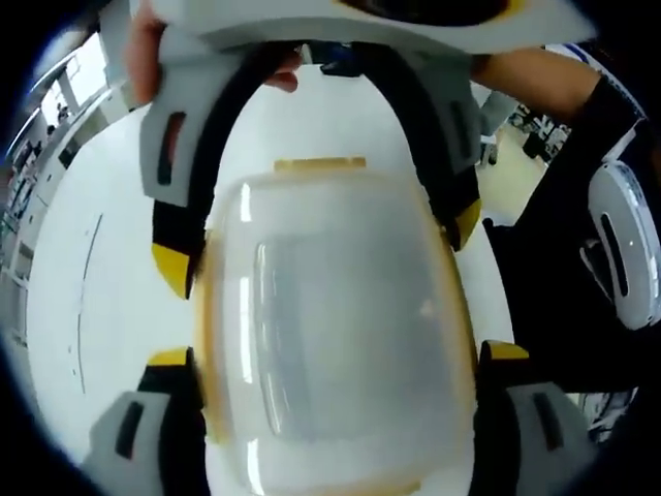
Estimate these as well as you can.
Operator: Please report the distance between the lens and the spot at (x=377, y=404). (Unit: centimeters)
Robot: Its depth is about 14.0 cm.
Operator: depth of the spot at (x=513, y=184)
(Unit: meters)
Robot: That's 1.304 m.
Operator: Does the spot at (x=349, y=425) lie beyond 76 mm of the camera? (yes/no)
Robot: yes
